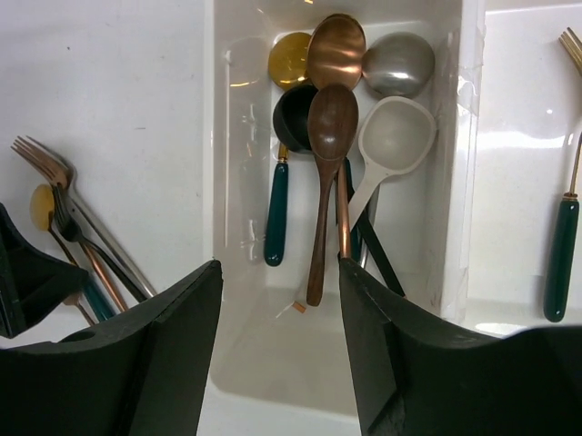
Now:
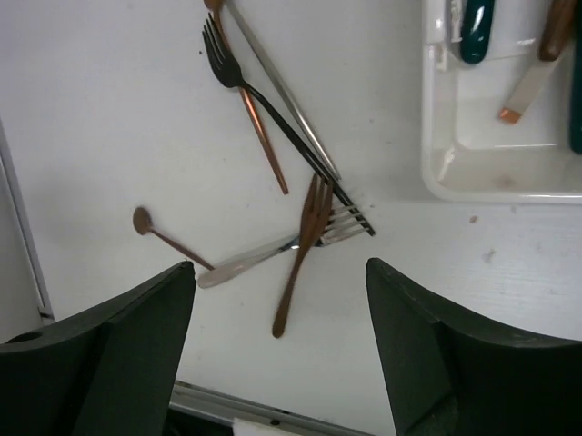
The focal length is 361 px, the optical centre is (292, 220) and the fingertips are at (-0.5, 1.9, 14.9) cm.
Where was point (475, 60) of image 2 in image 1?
[273, 263]
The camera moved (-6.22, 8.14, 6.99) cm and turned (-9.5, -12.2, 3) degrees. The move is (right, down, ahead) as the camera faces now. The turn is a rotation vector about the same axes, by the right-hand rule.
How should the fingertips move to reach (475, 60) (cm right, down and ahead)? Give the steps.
In image 1: (273, 263)
Lens distortion: small
Without the rotation = (273, 263) rotated by (9.5, 12.2, -3) degrees = (351, 202)
Parallax in y = 202 − 60 = 142 px
Pixels from centre = 202 − 220 = -18 px
Depth = (focal length × move down − pixels from centre × move ahead) ÷ parallax = (361 × 8.14 − (-18) × 6.99) ÷ 142 = (2938.54 − (-125.82)) ÷ 142 = 3064.36 ÷ 142 = 21.6 cm
Right of the camera ≈ 11.1 cm
Down from the camera ≈ -9.7 cm
Offset = (right, down, depth) − fingertips = (11.1, -9.7, 21.6) − (-0.5, 1.9, 14.9) = (11.6, -11.6, 6.7) cm
Between the fingers? no
